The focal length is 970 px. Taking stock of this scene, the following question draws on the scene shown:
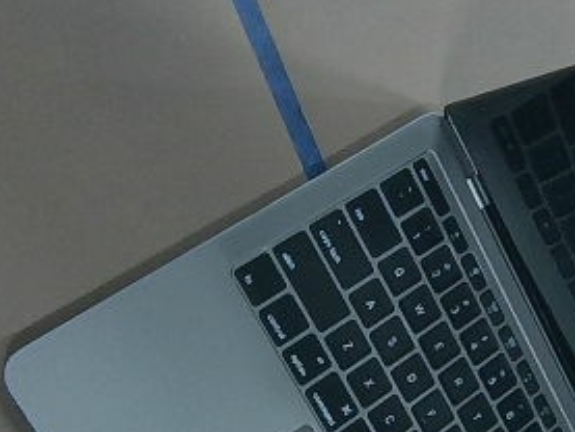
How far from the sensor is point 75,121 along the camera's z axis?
38.2 centimetres

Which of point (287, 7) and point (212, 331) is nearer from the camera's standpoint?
point (212, 331)

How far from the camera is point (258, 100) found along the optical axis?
40.9cm

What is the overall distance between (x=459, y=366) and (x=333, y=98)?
13.0 centimetres

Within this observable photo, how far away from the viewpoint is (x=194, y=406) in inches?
15.15

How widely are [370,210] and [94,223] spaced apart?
114mm

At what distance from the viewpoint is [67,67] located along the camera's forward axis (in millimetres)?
383

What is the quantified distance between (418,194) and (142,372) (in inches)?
5.55

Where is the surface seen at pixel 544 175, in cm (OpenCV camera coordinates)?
(10.1, -1.7, 37.8)

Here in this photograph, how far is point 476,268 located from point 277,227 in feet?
0.315

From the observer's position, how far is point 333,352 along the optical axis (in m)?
0.406

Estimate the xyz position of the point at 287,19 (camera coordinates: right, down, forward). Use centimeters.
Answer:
(0.1, -8.0, 41.6)

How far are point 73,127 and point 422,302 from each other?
0.523 ft

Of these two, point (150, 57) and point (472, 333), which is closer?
point (150, 57)

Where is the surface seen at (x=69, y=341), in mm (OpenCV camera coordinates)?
(-80, 47, 371)

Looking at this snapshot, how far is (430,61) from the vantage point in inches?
17.26

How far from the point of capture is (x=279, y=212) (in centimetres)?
40.3

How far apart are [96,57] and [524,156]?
0.169 m

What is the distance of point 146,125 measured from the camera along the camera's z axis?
15.42 inches

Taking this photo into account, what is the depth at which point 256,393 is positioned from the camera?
0.393 metres
